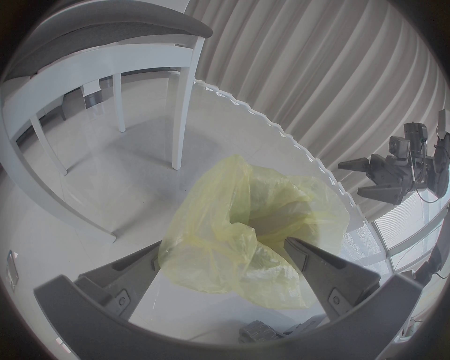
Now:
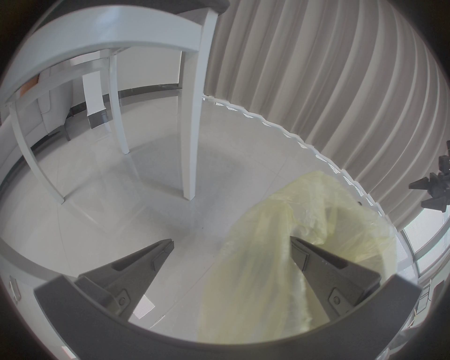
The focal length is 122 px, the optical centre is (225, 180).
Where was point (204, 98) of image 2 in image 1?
[195, 81]
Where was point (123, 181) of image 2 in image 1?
[122, 155]
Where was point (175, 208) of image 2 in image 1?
[164, 175]
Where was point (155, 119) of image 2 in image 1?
[148, 102]
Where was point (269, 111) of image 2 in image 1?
[254, 100]
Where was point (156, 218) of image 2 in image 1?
[150, 183]
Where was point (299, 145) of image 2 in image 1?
[279, 134]
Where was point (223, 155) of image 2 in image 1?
[206, 137]
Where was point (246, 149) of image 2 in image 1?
[227, 133]
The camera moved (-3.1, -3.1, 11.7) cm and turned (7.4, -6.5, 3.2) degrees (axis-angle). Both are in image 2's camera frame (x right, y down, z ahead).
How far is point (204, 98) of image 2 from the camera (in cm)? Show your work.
Same point in image 1: (195, 81)
Lens distortion: too large to triangulate
Depth ≈ 135.0 cm
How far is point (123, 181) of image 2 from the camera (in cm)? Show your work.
Same point in image 1: (122, 155)
Lens distortion: too large to triangulate
Depth ≈ 34.7 cm
